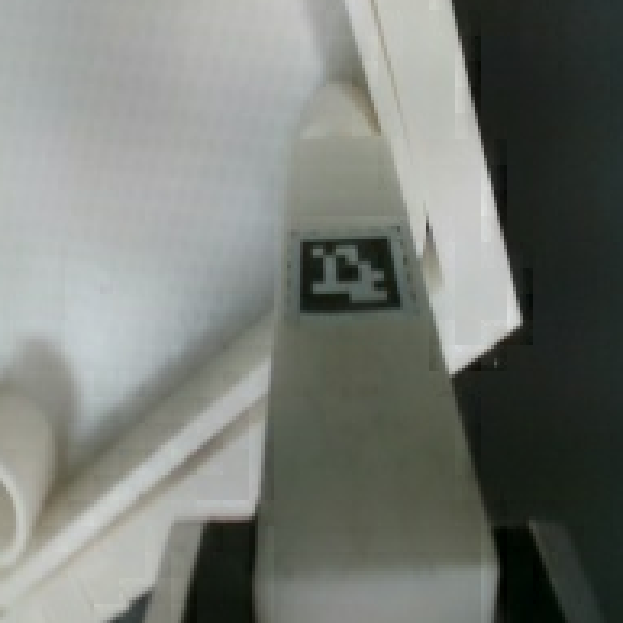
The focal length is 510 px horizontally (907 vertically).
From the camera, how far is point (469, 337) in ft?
0.586

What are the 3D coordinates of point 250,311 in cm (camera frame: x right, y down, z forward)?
(-2.6, 0.0, 21.4)

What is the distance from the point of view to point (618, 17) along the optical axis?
0.574ft

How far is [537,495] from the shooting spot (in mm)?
230

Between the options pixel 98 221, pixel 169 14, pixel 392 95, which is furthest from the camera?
pixel 98 221

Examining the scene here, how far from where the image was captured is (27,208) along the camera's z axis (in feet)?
0.690

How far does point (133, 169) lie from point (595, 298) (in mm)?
187

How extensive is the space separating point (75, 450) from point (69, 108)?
9.0 centimetres

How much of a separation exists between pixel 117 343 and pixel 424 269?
13.2 centimetres

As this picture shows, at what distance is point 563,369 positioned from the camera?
0.213m

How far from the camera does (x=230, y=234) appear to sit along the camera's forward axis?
20.6cm

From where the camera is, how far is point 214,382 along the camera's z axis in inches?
8.17

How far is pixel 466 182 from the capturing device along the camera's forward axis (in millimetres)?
164

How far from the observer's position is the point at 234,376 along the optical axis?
0.199 metres

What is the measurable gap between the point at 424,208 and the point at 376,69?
0.031 metres

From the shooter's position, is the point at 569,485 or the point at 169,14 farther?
the point at 569,485

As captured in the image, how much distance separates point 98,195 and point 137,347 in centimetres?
4.0

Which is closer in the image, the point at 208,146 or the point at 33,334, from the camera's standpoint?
the point at 208,146

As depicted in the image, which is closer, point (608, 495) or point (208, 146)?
point (208, 146)

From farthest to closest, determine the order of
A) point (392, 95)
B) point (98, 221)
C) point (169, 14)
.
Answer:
point (98, 221) → point (169, 14) → point (392, 95)

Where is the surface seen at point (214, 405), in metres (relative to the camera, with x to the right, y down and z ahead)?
(-0.037, 0.020, 0.197)

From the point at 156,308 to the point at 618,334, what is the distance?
7.54 inches

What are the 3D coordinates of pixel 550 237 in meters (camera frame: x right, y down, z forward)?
(0.094, -0.017, 0.198)
